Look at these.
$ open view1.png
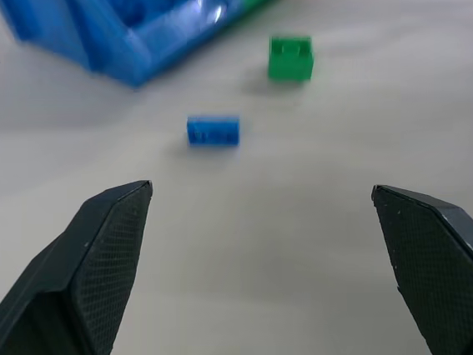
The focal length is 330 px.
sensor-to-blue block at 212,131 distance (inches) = 7.9
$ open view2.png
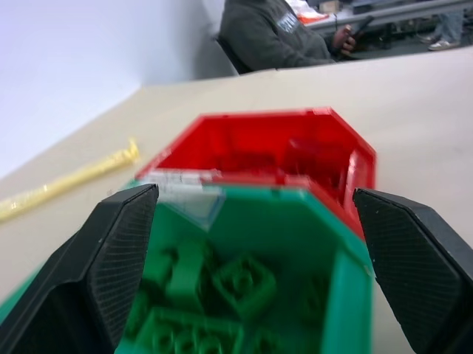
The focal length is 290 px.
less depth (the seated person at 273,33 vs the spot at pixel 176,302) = spot at pixel 176,302
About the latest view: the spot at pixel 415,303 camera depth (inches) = 2.7
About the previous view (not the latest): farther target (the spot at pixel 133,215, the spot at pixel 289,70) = spot at pixel 289,70
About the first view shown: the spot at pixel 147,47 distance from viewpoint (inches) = 8.7
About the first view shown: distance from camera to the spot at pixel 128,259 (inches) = 3.2
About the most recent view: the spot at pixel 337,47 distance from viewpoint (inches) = 40.6
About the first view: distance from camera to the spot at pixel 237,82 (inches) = 10.1
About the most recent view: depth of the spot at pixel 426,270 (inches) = 2.6
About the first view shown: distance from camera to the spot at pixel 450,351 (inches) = 2.6
